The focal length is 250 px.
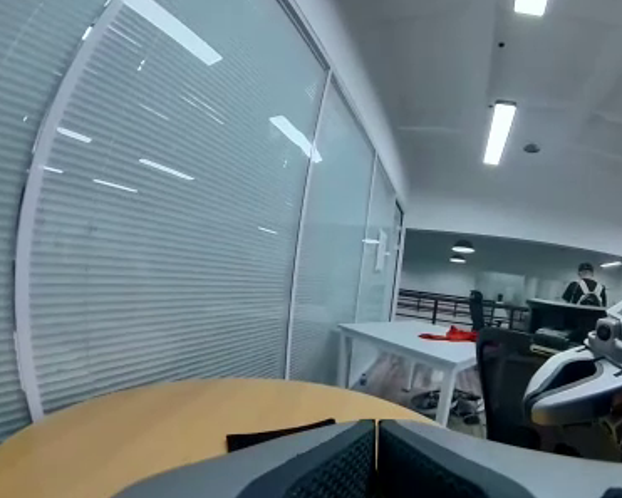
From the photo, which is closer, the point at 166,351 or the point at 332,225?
the point at 166,351

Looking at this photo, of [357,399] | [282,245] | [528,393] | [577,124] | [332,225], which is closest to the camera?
[528,393]

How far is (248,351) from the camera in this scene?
3.536 ft

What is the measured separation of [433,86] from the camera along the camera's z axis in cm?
264.6

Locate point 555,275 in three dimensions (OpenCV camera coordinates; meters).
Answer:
(4.401, 0.311, 3.273)

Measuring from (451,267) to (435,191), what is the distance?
1.552 m

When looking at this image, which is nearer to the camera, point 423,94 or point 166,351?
point 166,351

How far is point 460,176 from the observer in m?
3.765

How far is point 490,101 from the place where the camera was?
8.209 ft

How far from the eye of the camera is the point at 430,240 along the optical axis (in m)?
4.671

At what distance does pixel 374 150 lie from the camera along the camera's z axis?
2.403 metres

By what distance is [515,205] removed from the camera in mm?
3282

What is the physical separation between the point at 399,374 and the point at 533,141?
12.773ft

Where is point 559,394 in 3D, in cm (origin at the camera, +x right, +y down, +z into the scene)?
(20.3, 11.7, 12.3)

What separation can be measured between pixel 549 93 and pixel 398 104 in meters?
1.854

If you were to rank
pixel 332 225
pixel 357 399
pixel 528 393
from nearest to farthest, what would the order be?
1. pixel 528 393
2. pixel 357 399
3. pixel 332 225

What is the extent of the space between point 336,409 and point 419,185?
13.969 ft

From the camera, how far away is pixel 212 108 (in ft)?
2.796

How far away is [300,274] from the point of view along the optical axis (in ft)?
4.702

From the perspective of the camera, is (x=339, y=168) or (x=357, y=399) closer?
(x=357, y=399)

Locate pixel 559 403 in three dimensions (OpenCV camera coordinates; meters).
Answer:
(0.197, 0.121, 0.117)

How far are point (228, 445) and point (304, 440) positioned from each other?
477 millimetres

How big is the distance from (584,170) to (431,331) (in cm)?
404.5
